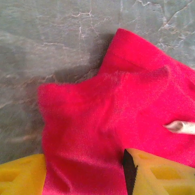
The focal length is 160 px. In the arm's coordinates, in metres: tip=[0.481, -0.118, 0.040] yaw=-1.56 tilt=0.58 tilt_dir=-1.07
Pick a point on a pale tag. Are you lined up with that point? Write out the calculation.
Pale tag: at (183, 127)
Spot straight below the gripper: (84, 157)
Gap right in the picture ≈ 0.093 m
Gap up in the picture ≈ -0.001 m
Picture right, in the arm's axes = (cos(yaw), sin(yaw)) = (cos(-1.56), sin(-1.56)) = (0.011, -1.000)
Picture up, in the arm's axes = (-sin(yaw), cos(yaw)) = (1.000, 0.011)
Move = gap right × picture right + gap up × picture up = 0.093 × (0.011, -1.000) + (-0.001) × (1.000, 0.011) = (0.000, -0.093) m
Target = tip + move = (0.481, -0.118) + (0.000, -0.093) = (0.481, -0.211) m
Distance to move = √(0.000² + (-0.093)²) = 0.093 m
Lined up (within 0.02 m)? 0.093 ≥ 0.02, so no
